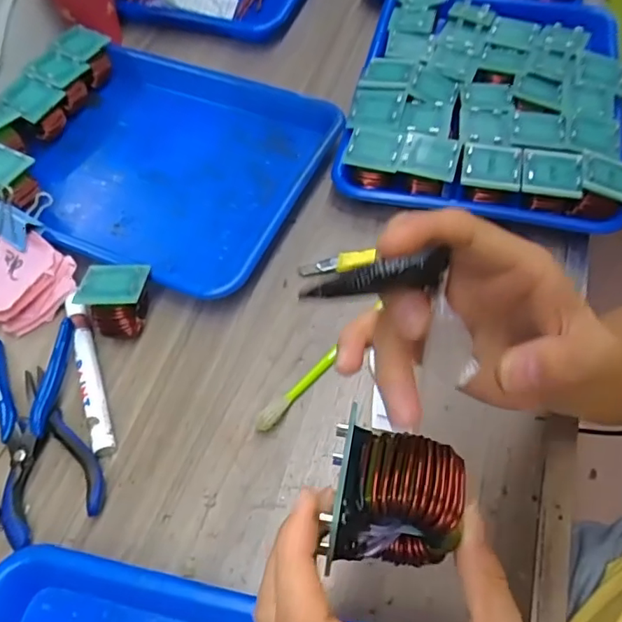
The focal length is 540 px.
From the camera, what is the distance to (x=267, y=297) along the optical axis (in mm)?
440

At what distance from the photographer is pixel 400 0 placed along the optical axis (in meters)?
0.588

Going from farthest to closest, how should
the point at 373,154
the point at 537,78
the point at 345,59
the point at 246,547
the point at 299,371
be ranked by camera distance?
the point at 345,59 > the point at 537,78 > the point at 373,154 > the point at 299,371 > the point at 246,547

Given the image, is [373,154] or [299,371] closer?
[299,371]

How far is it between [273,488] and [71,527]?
0.131 metres

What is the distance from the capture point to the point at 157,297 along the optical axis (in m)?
0.437

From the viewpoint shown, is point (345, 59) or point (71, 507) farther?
point (345, 59)

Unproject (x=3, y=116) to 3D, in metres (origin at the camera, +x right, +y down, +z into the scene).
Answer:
(-0.283, -0.179, 0.507)

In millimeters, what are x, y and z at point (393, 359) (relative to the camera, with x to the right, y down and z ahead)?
(26, 16, 173)

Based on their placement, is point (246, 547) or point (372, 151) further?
point (372, 151)

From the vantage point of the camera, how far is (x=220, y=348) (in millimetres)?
416

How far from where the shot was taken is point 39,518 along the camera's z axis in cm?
35.1

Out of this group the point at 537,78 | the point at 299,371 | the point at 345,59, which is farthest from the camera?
the point at 345,59

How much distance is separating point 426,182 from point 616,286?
168.9cm

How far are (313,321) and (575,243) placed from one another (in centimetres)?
23.0

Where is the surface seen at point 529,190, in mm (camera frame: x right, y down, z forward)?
(175, -96, 438)

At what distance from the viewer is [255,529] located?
0.341 meters

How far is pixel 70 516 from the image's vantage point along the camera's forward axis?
35.0 cm

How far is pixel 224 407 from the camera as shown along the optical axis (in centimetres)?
38.8

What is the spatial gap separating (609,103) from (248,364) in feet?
1.287

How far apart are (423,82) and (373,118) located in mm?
67

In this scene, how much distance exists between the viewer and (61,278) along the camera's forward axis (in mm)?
428

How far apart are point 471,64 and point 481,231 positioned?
0.419 metres
